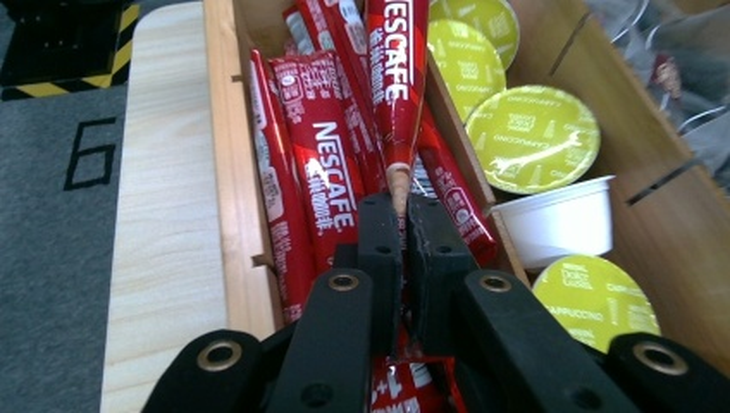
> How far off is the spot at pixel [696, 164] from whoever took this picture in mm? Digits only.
118
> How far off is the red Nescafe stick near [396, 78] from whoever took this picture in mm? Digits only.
111
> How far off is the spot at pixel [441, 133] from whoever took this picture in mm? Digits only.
133
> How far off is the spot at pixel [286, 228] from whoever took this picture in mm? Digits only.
116
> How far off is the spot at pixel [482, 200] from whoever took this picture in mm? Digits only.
115
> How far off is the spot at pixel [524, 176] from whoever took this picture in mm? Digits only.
152
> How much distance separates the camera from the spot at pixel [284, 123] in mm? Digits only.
130
